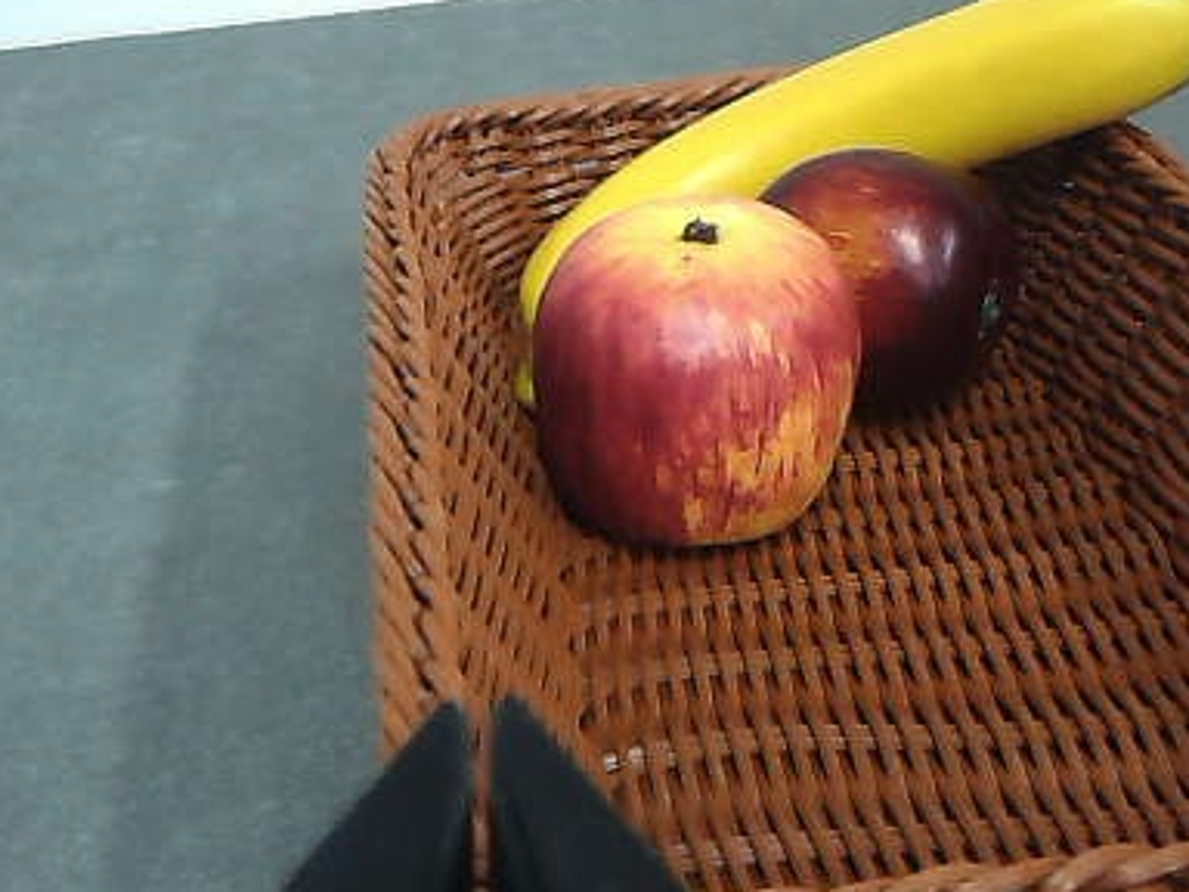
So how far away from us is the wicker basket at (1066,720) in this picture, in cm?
26cm.

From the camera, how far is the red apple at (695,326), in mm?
Approximately 274mm.

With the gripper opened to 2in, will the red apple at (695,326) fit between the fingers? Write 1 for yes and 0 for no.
0

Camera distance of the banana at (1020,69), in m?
I'd estimate 0.34m.

